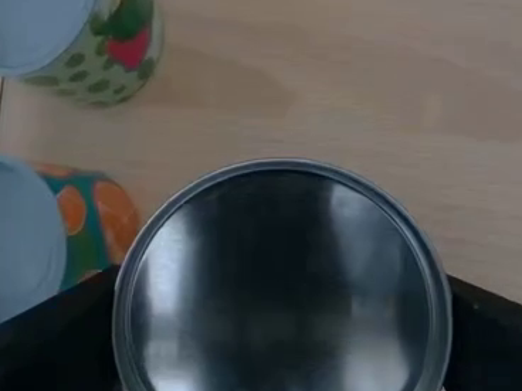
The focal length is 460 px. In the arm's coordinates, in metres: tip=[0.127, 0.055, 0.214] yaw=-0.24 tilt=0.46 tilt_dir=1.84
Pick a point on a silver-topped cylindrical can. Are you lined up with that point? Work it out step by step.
Silver-topped cylindrical can: pixel (280, 295)
Going straight down, the gripper lands at: (283, 293)
Gap right in the picture ≈ 0.002 m
Gap up in the picture ≈ 0.003 m
Picture right, in the arm's axes = (cos(yaw), sin(yaw)) = (cos(-0.24), sin(-0.24)) = (0.971, -0.238)
Picture up, in the arm's axes = (-sin(yaw), cos(yaw)) = (0.238, 0.971)
Move = gap right · picture right + gap up · picture up = 0.002 · (0.971, -0.238) + 0.003 · (0.238, 0.971) = (0.003, 0.002) m
Target = tip + move = (0.127, 0.055) + (0.003, 0.002) = (0.130, 0.057) m
Distance to move = √(0.003² + 0.002²) = 0.004 m
Lined up (within 0.02 m)? 0.004 < 0.02, so yes
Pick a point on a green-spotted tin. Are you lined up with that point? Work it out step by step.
Green-spotted tin: pixel (17, 6)
Going straight down, the gripper lands at: (283, 293)
Gap right in the picture ≈ -0.095 m
Gap up in the picture ≈ 0.093 m
Picture right, in the arm's axes = (cos(yaw), sin(yaw)) = (cos(-0.24), sin(-0.24)) = (0.971, -0.238)
Picture up, in the arm's axes = (-sin(yaw), cos(yaw)) = (0.238, 0.971)
Move = gap right · picture right + gap up · picture up = -0.095 · (0.971, -0.238) + 0.093 · (0.238, 0.971) = (-0.070, 0.113) m
Target = tip + move = (0.127, 0.055) + (-0.070, 0.113) = (0.057, 0.168) m
Distance to move = √((-0.070)² + 0.113²) = 0.133 m
Lined up (within 0.02 m)? 0.133 ≥ 0.02, so no
